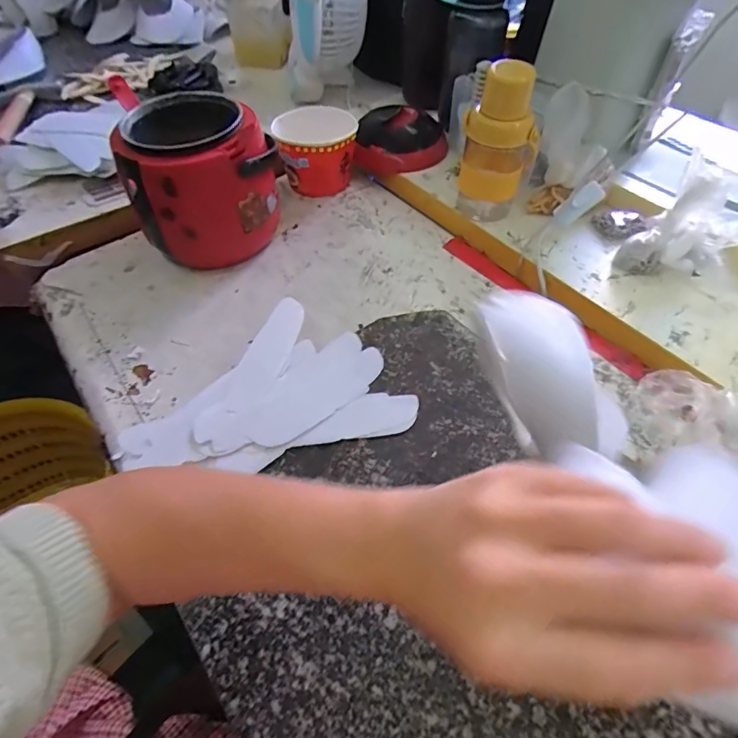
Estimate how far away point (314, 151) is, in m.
0.714
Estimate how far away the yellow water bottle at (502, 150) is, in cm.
63.1
